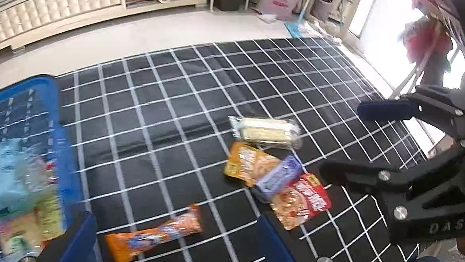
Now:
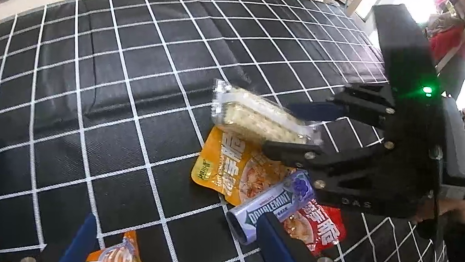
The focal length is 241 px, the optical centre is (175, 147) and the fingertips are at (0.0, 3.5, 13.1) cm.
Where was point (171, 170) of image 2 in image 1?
[211, 170]
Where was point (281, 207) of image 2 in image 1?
[282, 178]
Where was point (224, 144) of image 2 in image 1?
[242, 152]
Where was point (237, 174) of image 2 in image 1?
[252, 170]
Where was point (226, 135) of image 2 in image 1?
[242, 147]
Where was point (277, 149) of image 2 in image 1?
[276, 151]
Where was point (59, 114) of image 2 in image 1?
[132, 143]
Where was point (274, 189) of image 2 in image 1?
[277, 168]
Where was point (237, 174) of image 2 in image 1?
[252, 169]
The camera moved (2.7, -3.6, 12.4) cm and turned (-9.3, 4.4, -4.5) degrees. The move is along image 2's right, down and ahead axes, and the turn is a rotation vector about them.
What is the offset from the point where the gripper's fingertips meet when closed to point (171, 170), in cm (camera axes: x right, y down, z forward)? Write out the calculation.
Match in image 1: (211, 170)
Lens distortion: small
Corrected for the turn = (211, 170) rotated by (9.3, -4.4, 4.5) degrees = (192, 133)
Parallax in y = 133 - 170 = -37 px
Pixels from centre = 133 - 147 = -14 px
Depth = (focal length · move down - pixels from centre · move ahead) / parallax = (241 · (-3.6) - (-14) · 12.4) / (-37) = (-867.6 - (-173.6)) / (-37) = -694 / (-37) = 18.8 cm
Right of the camera = (x - centre x) · depth / focal length = (171 - 175) · 18.8 / 241 = -0.3 cm
Down from the camera = (y - centre y) · depth / focal length = (170 - 147) · 18.8 / 241 = 1.8 cm
Offset = (right, down, depth) - fingertips = (-0.3, 1.8, 18.8) - (0.0, 3.5, 13.1) = (-0.3, -1.7, 5.7) cm
Between the fingers? no
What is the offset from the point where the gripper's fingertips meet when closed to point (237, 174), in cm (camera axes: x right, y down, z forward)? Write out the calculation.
Match in image 1: (252, 170)
Lens distortion: small
Corrected for the turn = (252, 170) rotated by (9.3, -4.4, 4.5) degrees = (231, 136)
Parallax in y = 136 - 174 = -38 px
Pixels from centre = 136 - 147 = -11 px
Depth = (focal length · move down - pixels from centre · move ahead) / parallax = (241 · (-3.6) - (-11) · 12.4) / (-38) = (-867.6 - (-136.4)) / (-38) = -731.2 / (-38) = 19.2 cm
Right of the camera = (x - centre x) · depth / focal length = (237 - 175) · 19.2 / 241 = 4.9 cm
Down from the camera = (y - centre y) · depth / focal length = (174 - 147) · 19.2 / 241 = 2.2 cm
Offset = (right, down, depth) - fingertips = (4.9, 2.2, 19.2) - (0.0, 3.5, 13.1) = (4.9, -1.3, 6.1) cm
Between the fingers? no
